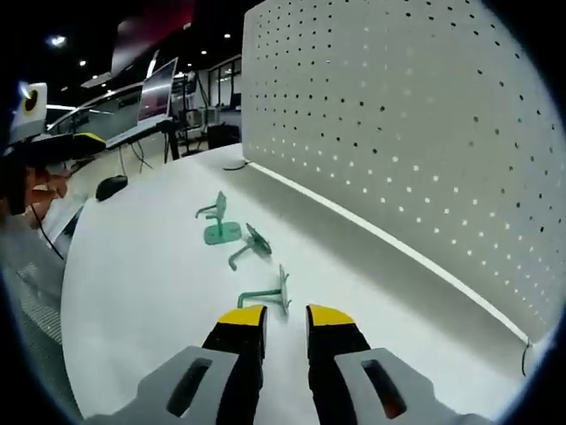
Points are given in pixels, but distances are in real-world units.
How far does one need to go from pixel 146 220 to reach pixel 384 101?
1.140 feet

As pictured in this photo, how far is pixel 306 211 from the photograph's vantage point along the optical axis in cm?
26.0

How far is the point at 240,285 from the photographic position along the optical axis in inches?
6.26

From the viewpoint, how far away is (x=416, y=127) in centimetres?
13.6

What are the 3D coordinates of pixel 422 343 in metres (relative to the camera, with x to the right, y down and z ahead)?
(0.120, 0.110, 0.103)

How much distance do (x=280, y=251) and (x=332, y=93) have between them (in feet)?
0.654

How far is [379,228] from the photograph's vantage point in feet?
0.713

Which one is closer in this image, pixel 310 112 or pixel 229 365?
pixel 229 365

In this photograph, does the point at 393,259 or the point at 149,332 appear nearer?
the point at 149,332

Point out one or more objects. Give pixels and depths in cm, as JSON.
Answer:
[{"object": "white desk", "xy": [133, 292], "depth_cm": 13.2}, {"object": "big white pegboard", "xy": [424, 142], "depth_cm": 13.5}]

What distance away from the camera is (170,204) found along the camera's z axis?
0.261 m

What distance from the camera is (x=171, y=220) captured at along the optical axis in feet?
0.750

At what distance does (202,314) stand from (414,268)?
22.5cm

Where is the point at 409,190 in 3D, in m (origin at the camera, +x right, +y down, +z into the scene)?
(0.134, -0.031, 0.169)

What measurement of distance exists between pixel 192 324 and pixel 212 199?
19.7 centimetres

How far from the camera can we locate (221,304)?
14.2 centimetres

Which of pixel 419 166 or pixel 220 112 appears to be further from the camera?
pixel 220 112

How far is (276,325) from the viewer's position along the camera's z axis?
130mm
